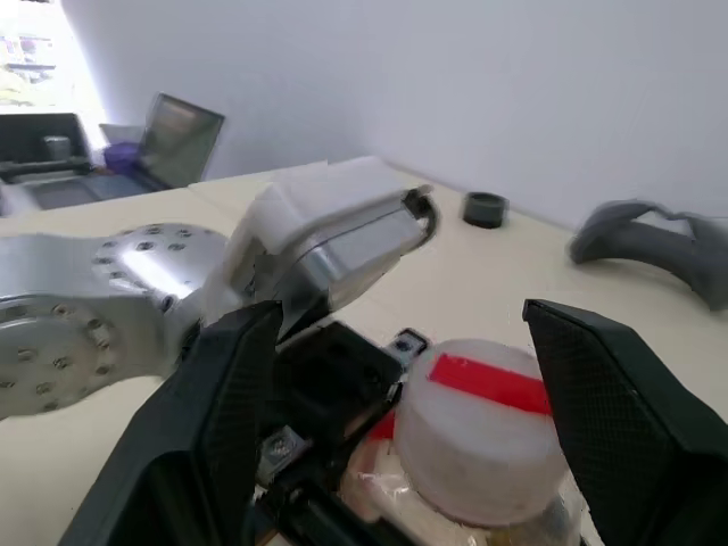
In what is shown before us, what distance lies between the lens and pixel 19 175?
2.975 feet

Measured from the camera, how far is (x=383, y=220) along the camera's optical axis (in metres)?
0.11

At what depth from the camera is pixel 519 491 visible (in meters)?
0.09

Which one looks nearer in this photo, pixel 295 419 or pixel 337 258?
pixel 337 258

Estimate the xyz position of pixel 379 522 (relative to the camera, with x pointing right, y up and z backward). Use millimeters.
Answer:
(5, -63, -111)

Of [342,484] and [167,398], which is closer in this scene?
[167,398]

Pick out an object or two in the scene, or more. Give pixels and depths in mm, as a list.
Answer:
- cap [478, 439]: 89 mm

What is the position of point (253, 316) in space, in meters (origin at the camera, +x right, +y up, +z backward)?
(-0.021, -0.009, -0.089)

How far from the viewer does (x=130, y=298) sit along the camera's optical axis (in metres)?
0.16

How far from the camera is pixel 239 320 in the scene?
0.283 feet

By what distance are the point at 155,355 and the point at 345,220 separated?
11.1cm

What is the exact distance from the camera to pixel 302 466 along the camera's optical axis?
0.400ft

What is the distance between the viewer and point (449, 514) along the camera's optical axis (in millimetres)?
99

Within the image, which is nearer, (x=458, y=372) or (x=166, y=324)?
(x=458, y=372)

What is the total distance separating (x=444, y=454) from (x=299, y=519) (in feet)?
0.17

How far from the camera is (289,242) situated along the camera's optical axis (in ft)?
0.32

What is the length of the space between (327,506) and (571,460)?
0.07 metres

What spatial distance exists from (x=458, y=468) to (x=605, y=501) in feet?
0.09
